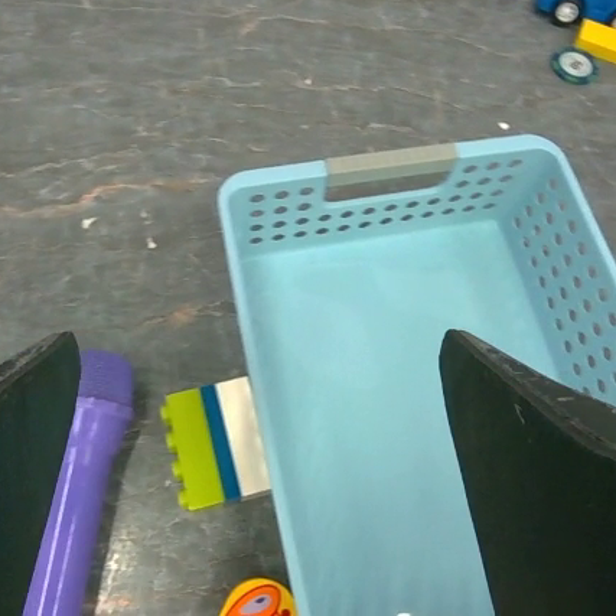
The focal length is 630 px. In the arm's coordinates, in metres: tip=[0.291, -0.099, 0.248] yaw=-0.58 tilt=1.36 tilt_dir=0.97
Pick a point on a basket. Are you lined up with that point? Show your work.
Basket: at (472, 254)
Where the gripper would land if lowered straight down: (234, 483)
Offset right in the image ≈ 0.163 m
Offset up in the image ≈ 0.156 m
Image right, in the arm's axes = (cos(yaw), sin(yaw)) = (cos(-0.58), sin(-0.58)) = (0.836, -0.548)
Image up, in the arm's axes = (-sin(yaw), cos(yaw)) = (0.548, 0.836)
Move = offset right · image right + offset up · image up = 0.163 · (0.836, -0.548) + 0.156 · (0.548, 0.836) = (0.222, 0.041) m
Goal = tip + move = (0.291, -0.099) + (0.222, 0.041) = (0.513, -0.058) m
Length of the move = √(0.222² + 0.041²) = 0.226 m
Lined up (within 0.02 m)? 0.226 ≥ 0.02, so no
